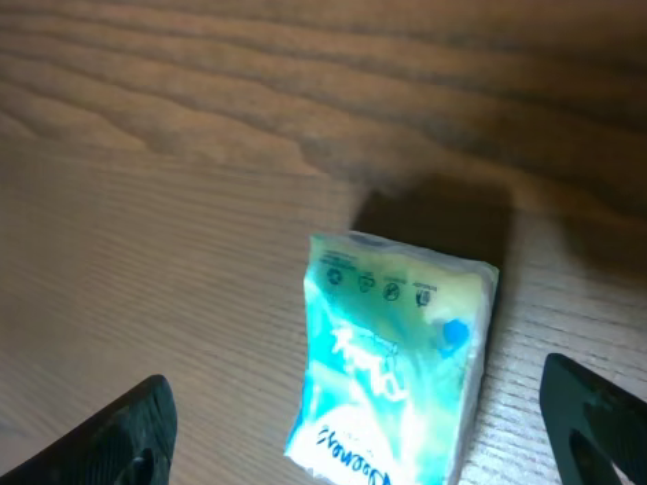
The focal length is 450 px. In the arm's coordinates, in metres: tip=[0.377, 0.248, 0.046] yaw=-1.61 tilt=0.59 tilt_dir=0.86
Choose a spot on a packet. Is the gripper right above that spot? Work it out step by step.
Packet: at (399, 297)
Spot straight below the gripper: (388, 370)
Error right in the image ≈ 0.003 m
Error up in the image ≈ 0.020 m
Image right, in the arm's axes = (cos(yaw), sin(yaw)) = (cos(-1.61), sin(-1.61)) = (-0.039, -0.999)
Image up, in the arm's axes = (-sin(yaw), cos(yaw)) = (0.999, -0.039)
Move = error right × image right + error up × image up = 0.003 × (-0.039, -0.999) + 0.020 × (0.999, -0.039) = (0.020, -0.004) m
Goal = tip + move = (0.377, 0.248) + (0.020, -0.004) = (0.397, 0.244) m
Distance to move = √(0.020² + (-0.004)²) = 0.02040 m
Lined up (within 0.02 m)? 0.02040 ≥ 0.02, so no
